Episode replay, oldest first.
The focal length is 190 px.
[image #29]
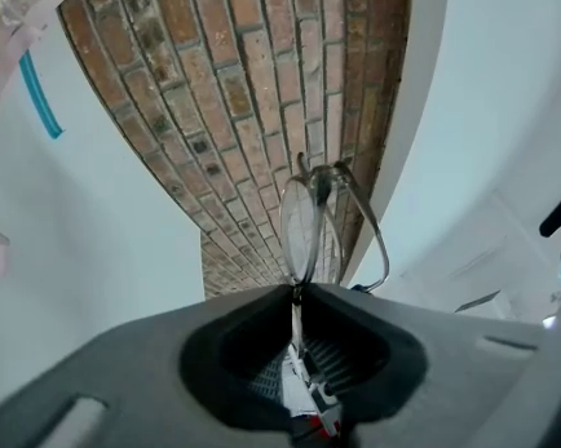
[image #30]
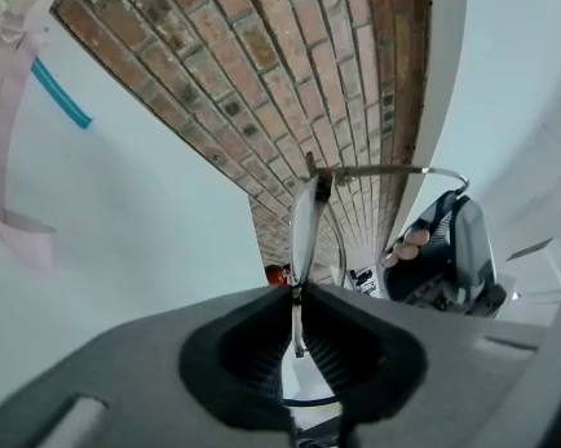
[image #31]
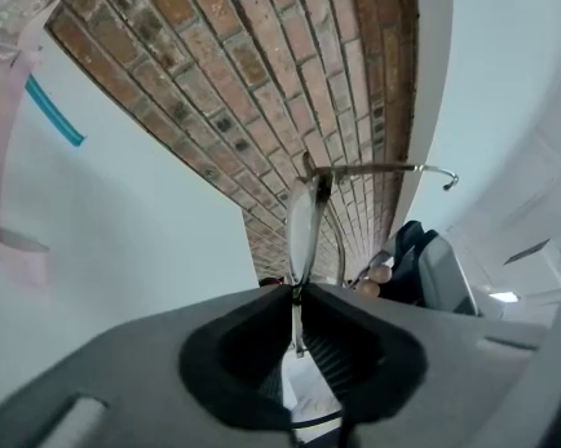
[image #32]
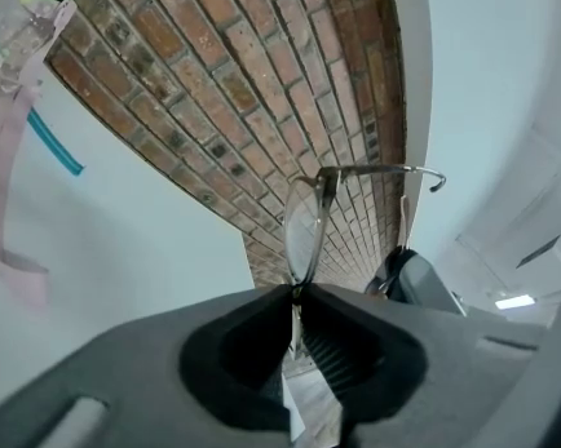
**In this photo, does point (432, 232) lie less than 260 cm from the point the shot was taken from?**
Yes.

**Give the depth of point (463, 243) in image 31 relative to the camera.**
232.5 cm.

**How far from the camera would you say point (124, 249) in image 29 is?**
32.3 cm.

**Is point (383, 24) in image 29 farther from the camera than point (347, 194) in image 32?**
No.

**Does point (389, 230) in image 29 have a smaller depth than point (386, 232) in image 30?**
Yes.

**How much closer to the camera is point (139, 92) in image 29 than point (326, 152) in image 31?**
31.5 cm.

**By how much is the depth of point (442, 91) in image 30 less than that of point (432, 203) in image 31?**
66.2 cm.

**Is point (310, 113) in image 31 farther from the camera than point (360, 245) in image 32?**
No.

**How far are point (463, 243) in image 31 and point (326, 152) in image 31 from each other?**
323.5 cm.

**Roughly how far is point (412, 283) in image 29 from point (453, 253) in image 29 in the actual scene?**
104.6 cm.

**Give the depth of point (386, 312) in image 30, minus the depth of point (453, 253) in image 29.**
-195.9 cm.

